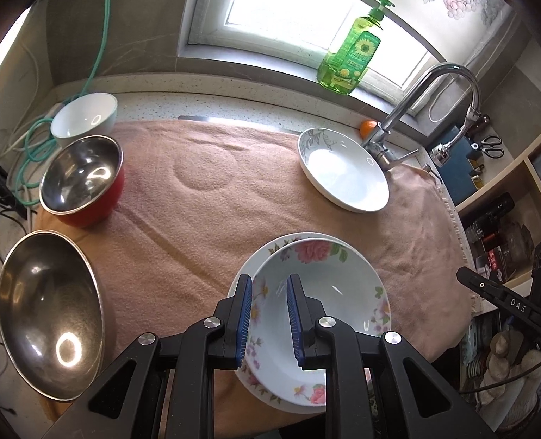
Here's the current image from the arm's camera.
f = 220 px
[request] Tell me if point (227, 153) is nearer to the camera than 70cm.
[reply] yep
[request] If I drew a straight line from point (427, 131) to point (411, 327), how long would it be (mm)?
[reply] 673
